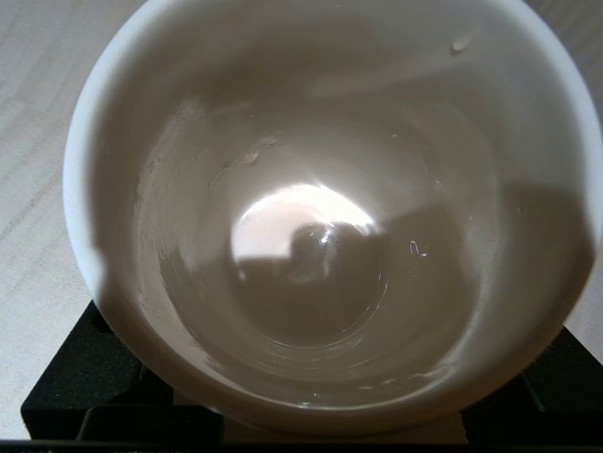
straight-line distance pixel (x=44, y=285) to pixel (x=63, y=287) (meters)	0.008
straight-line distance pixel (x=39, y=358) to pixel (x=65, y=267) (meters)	0.035
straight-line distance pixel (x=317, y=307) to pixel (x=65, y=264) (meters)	0.102
